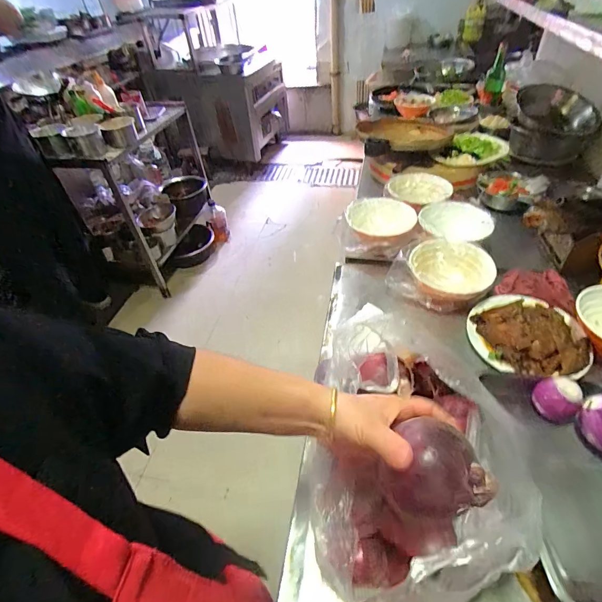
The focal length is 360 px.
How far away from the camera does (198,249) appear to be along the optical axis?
221.7cm

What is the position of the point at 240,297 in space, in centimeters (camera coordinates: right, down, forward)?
(-39.2, -2.2, 232.4)

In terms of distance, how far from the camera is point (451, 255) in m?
0.861

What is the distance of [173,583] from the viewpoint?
247 millimetres

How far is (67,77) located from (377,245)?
1739mm

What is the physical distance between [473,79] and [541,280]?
1.787 m

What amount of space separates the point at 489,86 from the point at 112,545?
2.081 metres

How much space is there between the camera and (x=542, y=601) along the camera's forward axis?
17.15 inches

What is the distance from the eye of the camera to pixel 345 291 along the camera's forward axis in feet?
2.987

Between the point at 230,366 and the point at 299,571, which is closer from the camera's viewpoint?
the point at 230,366

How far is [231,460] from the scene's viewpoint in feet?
4.461

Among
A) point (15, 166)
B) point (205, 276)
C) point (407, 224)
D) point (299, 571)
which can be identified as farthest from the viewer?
point (205, 276)

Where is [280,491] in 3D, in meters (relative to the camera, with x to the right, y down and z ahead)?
(-0.073, 0.694, 1.288)

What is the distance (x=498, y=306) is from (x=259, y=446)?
1.016 metres

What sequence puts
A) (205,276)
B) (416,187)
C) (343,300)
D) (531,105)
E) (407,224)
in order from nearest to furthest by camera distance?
(343,300) → (407,224) → (416,187) → (531,105) → (205,276)

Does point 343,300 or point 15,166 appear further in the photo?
point 15,166

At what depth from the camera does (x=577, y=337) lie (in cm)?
68.3

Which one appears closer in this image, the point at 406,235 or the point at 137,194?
the point at 406,235

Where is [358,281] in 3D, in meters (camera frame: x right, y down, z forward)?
(0.147, -0.050, 0.912)

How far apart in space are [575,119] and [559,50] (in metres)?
0.487

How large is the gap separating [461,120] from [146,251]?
5.293 feet

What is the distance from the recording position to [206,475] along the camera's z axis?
132.3cm

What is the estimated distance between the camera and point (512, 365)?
673mm
